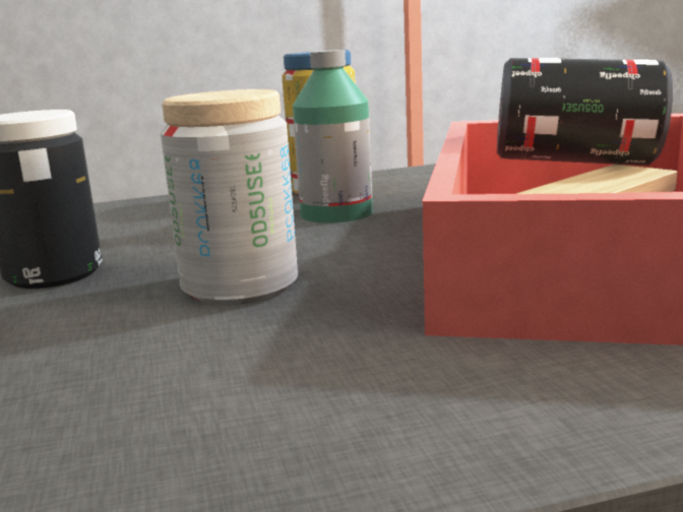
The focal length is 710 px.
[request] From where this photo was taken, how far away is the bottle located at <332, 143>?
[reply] Approximately 23.6 in.
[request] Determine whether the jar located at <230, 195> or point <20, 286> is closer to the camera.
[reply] The jar located at <230, 195>.
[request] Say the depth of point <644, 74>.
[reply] Approximately 19.3 in.
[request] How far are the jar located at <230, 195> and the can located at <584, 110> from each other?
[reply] Approximately 9.9 in.
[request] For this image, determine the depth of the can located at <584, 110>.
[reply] Approximately 19.3 in.
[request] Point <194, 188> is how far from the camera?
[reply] Approximately 16.5 in.
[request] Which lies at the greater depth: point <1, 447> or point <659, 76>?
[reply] Point <659, 76>.
